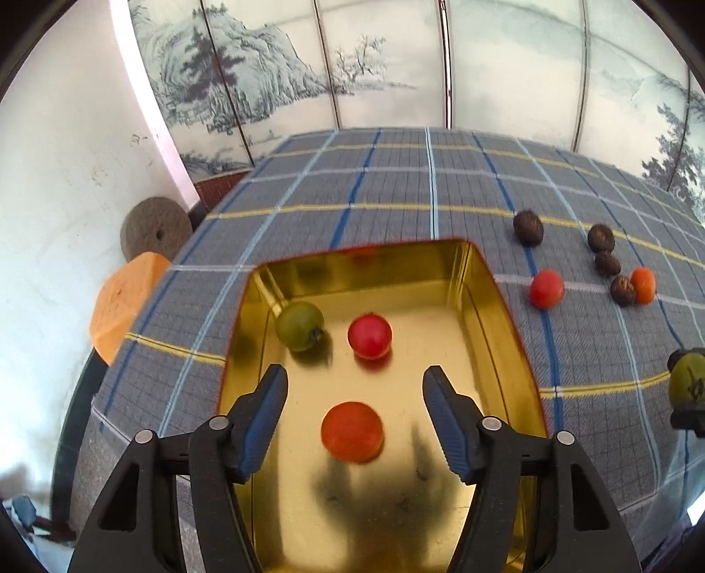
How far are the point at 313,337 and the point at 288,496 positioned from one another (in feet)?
0.37

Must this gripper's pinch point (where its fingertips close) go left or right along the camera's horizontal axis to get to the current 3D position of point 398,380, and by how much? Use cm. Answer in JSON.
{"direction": "right", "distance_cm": 3.2}

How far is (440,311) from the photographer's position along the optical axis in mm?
209

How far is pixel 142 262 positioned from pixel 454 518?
896 millimetres

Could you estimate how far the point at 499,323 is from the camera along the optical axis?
0.16 metres

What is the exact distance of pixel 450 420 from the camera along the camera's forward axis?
8.1 centimetres

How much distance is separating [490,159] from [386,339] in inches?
15.45

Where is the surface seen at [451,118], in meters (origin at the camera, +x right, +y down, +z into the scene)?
(0.326, -0.598, 0.710)

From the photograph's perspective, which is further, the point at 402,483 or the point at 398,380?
the point at 398,380

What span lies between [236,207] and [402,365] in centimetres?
33.7

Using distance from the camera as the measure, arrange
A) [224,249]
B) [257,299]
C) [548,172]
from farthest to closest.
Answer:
[548,172], [224,249], [257,299]

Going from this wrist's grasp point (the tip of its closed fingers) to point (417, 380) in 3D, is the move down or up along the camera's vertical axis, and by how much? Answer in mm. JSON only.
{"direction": "down", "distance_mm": 22}

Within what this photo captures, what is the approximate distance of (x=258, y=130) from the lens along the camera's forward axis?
104.9cm

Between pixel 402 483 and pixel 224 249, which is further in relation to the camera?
pixel 224 249

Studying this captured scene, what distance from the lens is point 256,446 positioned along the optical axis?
74mm

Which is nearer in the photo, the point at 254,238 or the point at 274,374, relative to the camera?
the point at 274,374

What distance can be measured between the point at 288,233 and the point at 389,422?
0.23 metres

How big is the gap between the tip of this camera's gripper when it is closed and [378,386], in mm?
59

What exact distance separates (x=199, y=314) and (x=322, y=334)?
0.14 metres

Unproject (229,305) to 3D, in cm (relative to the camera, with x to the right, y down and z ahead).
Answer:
(-12.2, 0.6, 24.8)

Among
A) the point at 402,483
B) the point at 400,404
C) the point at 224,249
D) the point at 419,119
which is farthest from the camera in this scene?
the point at 419,119

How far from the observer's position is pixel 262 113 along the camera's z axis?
0.97 m

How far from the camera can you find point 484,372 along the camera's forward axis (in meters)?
0.17

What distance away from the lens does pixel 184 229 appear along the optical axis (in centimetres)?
131.9

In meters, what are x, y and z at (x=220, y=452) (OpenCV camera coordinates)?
(-0.038, 0.044, 0.062)

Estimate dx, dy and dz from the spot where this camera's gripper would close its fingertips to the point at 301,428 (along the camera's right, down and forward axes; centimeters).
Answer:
(-3.5, 5.4, 3.8)

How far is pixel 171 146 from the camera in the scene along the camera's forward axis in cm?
111.9
